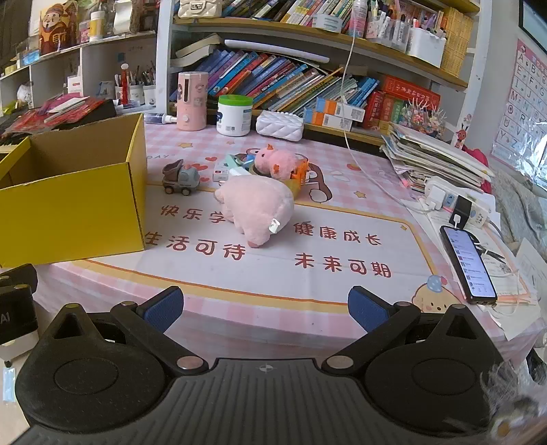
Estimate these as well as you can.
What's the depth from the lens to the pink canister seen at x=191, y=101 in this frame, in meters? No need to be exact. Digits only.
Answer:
0.59
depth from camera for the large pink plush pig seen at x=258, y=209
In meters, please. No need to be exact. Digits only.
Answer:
0.29
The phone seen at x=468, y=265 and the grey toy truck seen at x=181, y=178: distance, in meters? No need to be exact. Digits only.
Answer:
0.48
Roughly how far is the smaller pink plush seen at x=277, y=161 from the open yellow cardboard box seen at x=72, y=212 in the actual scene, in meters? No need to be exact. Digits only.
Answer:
0.29
